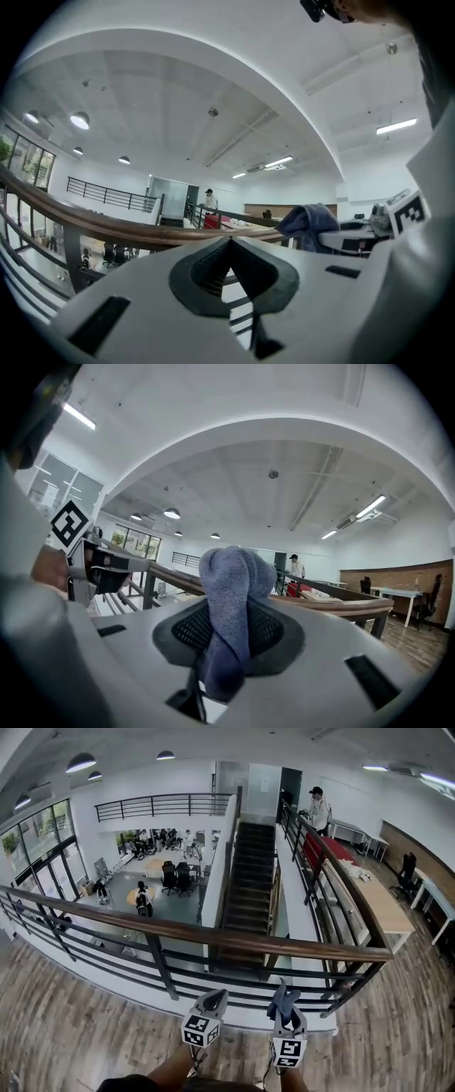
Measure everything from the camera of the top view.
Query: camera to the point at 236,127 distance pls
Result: approximately 12.1 ft
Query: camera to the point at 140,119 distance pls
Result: approximately 10.5 ft
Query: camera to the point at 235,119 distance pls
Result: approximately 10.8 ft
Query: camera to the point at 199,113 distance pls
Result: approximately 10.4 ft
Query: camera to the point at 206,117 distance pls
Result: approximately 10.9 ft
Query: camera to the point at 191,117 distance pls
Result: approximately 11.0 ft
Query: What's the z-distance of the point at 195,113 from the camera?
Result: approximately 10.4 ft
